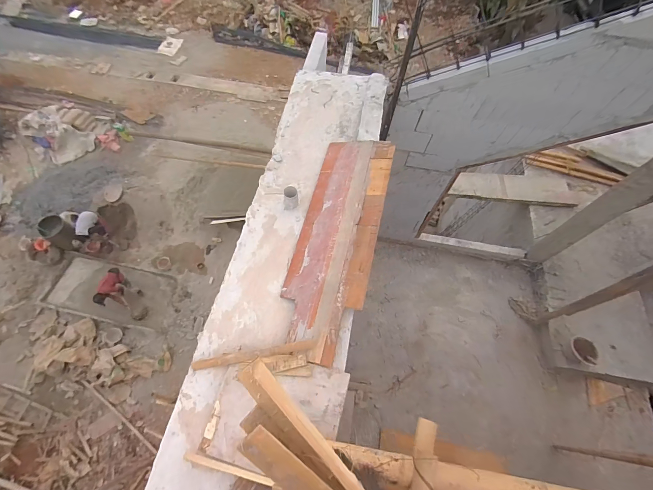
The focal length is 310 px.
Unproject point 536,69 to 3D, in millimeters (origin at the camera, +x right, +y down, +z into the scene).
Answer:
(1152, -965, 1728)

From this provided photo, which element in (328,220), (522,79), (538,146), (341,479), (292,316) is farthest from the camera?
(538,146)

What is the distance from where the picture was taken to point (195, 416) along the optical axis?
1.221m

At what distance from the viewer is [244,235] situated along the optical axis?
1.575 m

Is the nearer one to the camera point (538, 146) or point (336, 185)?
point (336, 185)

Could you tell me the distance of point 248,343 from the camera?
4.350 feet

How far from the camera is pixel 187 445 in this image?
117.5 cm

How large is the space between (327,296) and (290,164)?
2.672ft

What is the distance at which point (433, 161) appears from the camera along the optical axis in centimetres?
243.3

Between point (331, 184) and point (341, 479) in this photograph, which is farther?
point (331, 184)

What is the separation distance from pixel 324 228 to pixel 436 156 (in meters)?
1.318

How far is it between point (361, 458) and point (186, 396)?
0.719 metres

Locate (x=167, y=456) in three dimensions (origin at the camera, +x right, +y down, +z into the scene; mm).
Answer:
(-582, 772, 1149)

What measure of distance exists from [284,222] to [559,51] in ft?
5.501

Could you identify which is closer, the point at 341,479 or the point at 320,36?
the point at 341,479

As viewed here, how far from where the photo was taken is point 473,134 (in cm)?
216.0

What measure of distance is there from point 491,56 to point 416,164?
86.7cm

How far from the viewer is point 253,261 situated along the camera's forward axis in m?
1.512

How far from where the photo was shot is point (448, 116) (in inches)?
81.87

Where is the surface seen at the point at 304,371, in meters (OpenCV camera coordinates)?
(-0.088, 0.500, 1.246)

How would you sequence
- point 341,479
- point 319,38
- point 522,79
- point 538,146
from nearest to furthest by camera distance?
point 341,479
point 522,79
point 538,146
point 319,38

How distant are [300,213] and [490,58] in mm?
1376

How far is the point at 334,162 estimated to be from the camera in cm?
171.9
